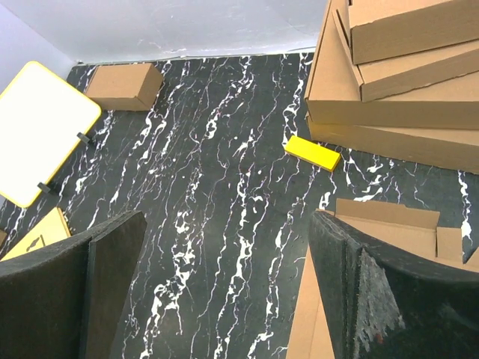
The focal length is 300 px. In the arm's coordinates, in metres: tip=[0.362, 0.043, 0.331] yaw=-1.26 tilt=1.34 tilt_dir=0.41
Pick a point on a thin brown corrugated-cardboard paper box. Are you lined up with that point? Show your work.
Thin brown corrugated-cardboard paper box: at (390, 29)
Going straight down, the gripper lands at: (319, 280)
Gap right in the picture ≈ 0.127 m
Gap up in the picture ≈ 0.208 m
Picture right, in the arm's axes = (cos(yaw), sin(yaw)) = (cos(-1.26), sin(-1.26)) = (0.306, -0.952)
Picture up, in the arm's axes = (-sin(yaw), cos(yaw)) = (0.952, 0.306)
Move = gap right × picture right + gap up × picture up = 0.127 × (0.306, -0.952) + 0.208 × (0.952, 0.306) = (0.237, -0.057) m
New position = tip + move = (0.362, 0.043) + (0.237, -0.057) = (0.599, -0.014) m
Distance to move = √(0.237² + (-0.057)²) = 0.244 m
Lined up (within 0.02 m)? 0.244 ≥ 0.02, so no
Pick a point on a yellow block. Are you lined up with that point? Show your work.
Yellow block: at (308, 151)
Going straight down, the gripper lands at: (319, 280)
Gap right in the picture ≈ 0.011 m (as if seen from straight overhead; perspective puts the point's pixel left of the landing spot)
Gap up in the picture ≈ 0.197 m
Picture right, in the arm's axes = (cos(yaw), sin(yaw)) = (cos(-1.26), sin(-1.26)) = (0.306, -0.952)
Picture up, in the arm's axes = (-sin(yaw), cos(yaw)) = (0.952, 0.306)
Move = gap right × picture right + gap up × picture up = 0.011 × (0.306, -0.952) + 0.197 × (0.952, 0.306) = (0.191, 0.050) m
New position = tip + move = (0.362, 0.043) + (0.191, 0.050) = (0.553, 0.093) m
Distance to move = √(0.191² + 0.050²) = 0.197 m
Lined up (within 0.02 m)? 0.197 ≥ 0.02, so no
